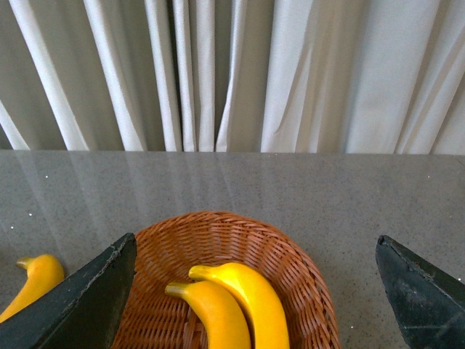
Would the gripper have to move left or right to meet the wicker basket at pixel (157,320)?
left
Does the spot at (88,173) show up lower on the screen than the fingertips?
no
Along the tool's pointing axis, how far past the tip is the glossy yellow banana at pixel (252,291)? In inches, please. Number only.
4.6
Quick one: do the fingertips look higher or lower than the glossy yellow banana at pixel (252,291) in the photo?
higher
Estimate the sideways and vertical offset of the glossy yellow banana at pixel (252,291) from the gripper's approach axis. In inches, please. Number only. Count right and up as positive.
[0.4, -6.7]
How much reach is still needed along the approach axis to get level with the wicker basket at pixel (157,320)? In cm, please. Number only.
11.2
